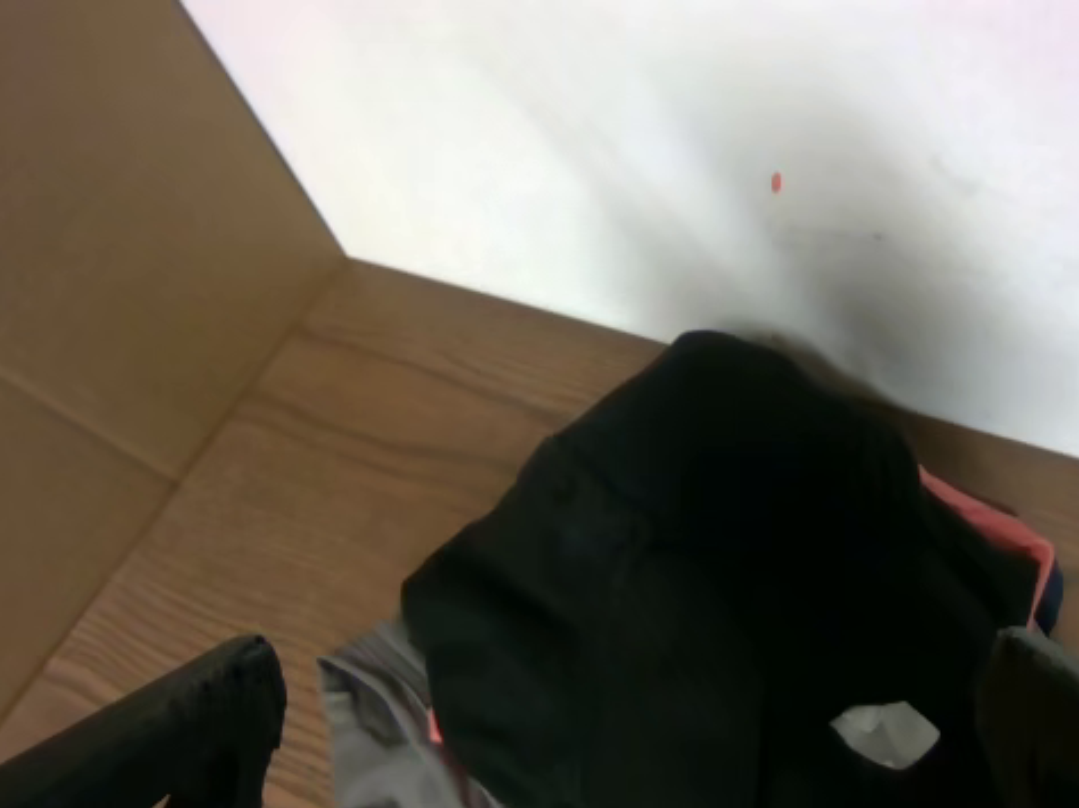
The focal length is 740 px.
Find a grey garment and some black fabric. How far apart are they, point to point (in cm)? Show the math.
Grey garment: at (394, 777), depth ≈ 30.7 cm
Black fabric: at (720, 581), depth ≈ 28.6 cm
Offset across the image ≈ 15.9 cm
Depth offset = 30.7 − 28.6 = 2.1 cm
Distance = √(offset across the image² + depth offset²) = √(15.9² + 2.1²) = 16.0 cm
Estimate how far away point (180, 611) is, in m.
0.47
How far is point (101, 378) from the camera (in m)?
0.44
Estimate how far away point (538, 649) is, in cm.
28.3
